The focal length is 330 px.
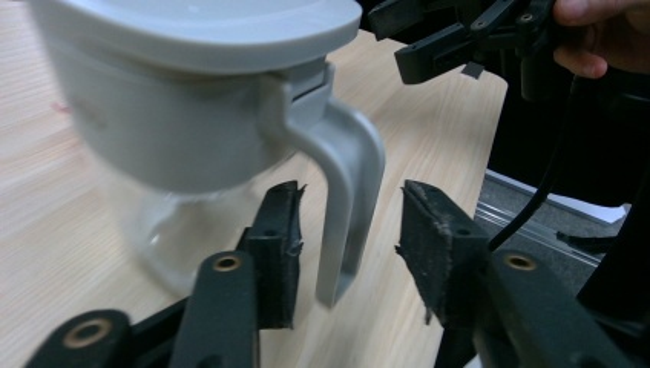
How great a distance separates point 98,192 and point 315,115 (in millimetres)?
149

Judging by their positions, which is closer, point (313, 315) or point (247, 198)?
point (313, 315)

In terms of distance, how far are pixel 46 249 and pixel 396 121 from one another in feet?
0.831

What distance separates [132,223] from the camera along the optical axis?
0.550 feet

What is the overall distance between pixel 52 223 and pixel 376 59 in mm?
350

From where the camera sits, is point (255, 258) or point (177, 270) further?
point (177, 270)

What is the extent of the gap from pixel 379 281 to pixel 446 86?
28.6 centimetres

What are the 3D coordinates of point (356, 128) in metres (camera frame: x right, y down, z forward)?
(0.008, -0.015, 0.090)

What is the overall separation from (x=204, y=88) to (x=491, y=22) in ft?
0.587

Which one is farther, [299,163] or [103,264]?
[299,163]

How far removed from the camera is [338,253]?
0.095 metres

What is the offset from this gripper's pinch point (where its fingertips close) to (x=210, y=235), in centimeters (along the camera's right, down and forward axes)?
(-6.9, 1.9, 6.0)

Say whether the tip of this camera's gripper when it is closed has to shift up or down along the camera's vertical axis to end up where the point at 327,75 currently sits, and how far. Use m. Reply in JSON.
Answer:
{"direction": "up", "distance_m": 0.036}

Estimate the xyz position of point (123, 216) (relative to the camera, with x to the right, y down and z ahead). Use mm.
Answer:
(-103, 17, 169)

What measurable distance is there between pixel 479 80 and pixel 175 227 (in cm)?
39.0

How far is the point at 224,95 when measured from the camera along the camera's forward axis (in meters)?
0.079

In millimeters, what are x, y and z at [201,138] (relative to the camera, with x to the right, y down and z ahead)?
(-32, -12, 85)

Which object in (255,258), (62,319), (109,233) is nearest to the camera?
(255,258)

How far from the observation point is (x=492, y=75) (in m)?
0.431

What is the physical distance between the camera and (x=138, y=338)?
0.196 feet

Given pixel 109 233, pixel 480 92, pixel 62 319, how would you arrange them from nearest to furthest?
pixel 62 319 → pixel 109 233 → pixel 480 92

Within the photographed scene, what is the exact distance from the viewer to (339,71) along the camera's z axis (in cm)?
35.3

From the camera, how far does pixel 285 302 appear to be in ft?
0.239

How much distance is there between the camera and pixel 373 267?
0.175 meters

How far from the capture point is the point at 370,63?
38.3 cm

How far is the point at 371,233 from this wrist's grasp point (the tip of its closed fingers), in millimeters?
84

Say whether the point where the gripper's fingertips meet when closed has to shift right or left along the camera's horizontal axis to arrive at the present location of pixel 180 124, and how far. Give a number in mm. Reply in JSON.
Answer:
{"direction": "left", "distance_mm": 45}
